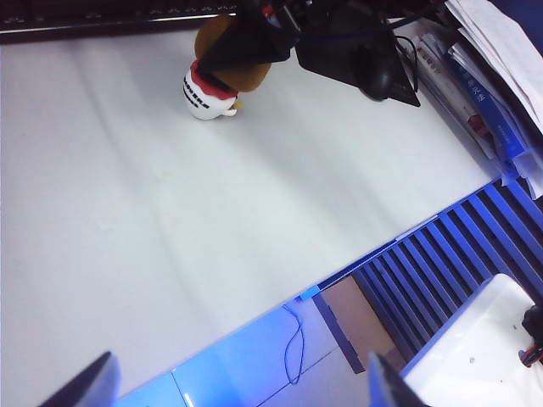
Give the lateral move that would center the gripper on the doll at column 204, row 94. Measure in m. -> 0.065 metres left.
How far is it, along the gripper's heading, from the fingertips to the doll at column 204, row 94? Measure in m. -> 0.308 metres.
